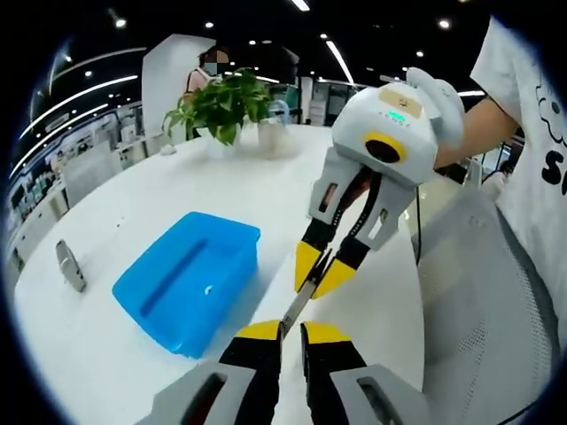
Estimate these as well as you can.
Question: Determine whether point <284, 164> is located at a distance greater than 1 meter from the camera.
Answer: Nope.

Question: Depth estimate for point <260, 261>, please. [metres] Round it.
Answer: 0.25

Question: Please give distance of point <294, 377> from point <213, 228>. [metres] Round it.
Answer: 0.21

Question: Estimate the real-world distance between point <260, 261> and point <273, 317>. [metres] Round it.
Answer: 0.09

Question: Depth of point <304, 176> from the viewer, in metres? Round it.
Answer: 0.50

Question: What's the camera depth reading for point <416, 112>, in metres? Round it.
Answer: 0.08

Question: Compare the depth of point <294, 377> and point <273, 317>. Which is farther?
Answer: point <273, 317>

